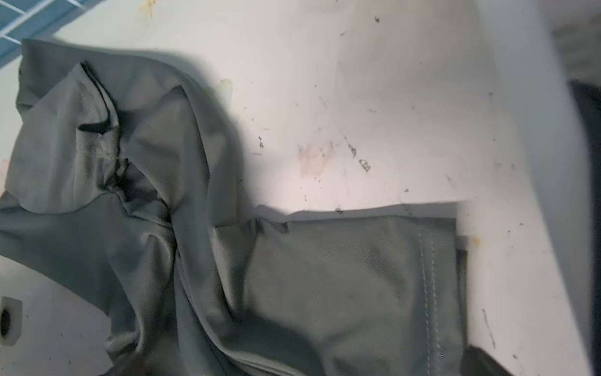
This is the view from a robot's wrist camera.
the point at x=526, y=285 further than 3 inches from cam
yes
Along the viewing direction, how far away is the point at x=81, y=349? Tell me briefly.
Close to 12.1 inches.
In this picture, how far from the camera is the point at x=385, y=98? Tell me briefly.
It's roughly 8.3 inches from the lens.
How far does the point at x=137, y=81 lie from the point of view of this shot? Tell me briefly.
Looks like 12.0 inches.
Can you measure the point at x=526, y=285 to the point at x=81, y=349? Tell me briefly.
~14.2 inches
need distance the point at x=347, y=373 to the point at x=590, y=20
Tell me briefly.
The distance is about 8.9 inches.
